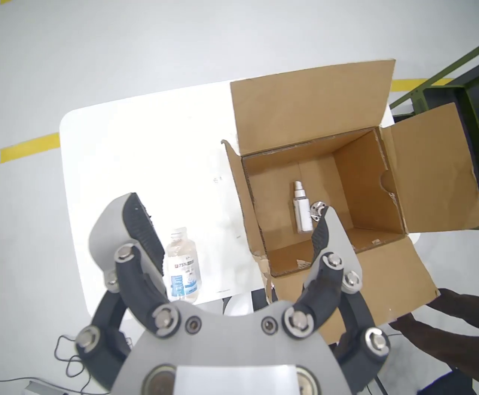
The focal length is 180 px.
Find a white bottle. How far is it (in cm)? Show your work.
Pixel: (300, 202)
Edges: (298, 181), (305, 232)
Apparent size = sqrt((305 - 298)^2 + (232 - 181)^2) = 51 px
Physical size ≈ 11.6 cm
Distance from the camera = focal length * physical size / apparent size = 180 * 11.6 / 51 = 40.9 cm
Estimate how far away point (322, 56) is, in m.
1.001
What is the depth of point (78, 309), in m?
0.946
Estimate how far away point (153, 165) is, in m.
0.369
